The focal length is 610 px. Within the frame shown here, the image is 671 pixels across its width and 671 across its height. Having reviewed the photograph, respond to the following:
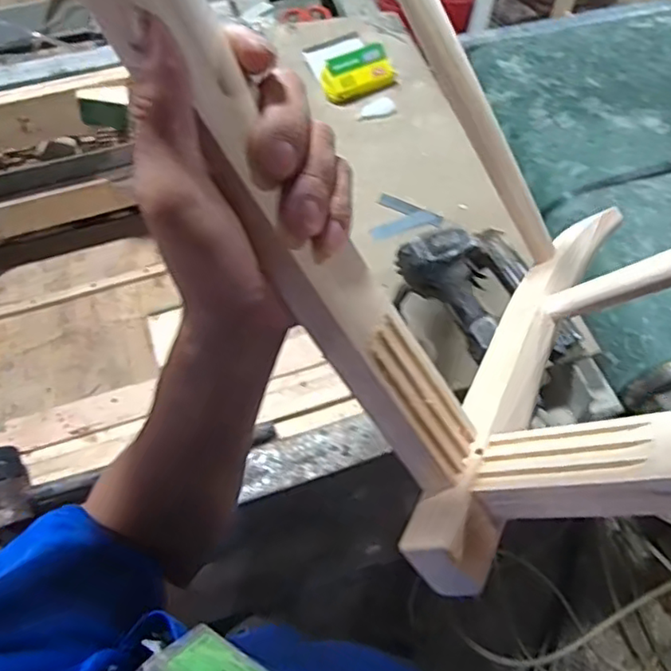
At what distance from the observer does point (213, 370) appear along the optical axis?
310mm

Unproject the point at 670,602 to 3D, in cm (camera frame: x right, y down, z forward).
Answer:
(75.5, 60.2, 138.0)

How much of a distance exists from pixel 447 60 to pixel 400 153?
59.4 centimetres

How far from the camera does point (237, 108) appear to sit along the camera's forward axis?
271 millimetres

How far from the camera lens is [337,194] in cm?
29.4

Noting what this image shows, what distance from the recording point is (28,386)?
50.41 inches

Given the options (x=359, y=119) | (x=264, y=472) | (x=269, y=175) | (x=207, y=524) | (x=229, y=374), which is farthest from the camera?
(x=359, y=119)

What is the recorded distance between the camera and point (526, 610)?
1.43 meters

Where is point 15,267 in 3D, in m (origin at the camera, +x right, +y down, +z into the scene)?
(-0.744, -0.158, 1.425)

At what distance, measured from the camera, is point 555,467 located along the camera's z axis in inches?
12.20

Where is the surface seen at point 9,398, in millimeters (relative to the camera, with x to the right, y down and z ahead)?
(-669, 128, 1257)

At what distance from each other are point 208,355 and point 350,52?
92.5 cm

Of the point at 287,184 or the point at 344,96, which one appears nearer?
the point at 287,184

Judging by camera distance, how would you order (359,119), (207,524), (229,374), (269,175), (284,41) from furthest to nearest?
1. (284,41)
2. (359,119)
3. (207,524)
4. (229,374)
5. (269,175)

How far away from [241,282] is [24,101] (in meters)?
1.11

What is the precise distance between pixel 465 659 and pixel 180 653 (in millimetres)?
1229

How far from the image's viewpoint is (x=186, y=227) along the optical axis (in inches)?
9.81

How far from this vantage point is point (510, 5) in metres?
2.38

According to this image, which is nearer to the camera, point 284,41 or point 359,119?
point 359,119

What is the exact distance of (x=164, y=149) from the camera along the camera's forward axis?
9.47 inches

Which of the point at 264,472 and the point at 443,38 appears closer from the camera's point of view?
the point at 443,38

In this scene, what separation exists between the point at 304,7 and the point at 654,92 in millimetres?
787

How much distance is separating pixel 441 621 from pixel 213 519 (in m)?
1.12
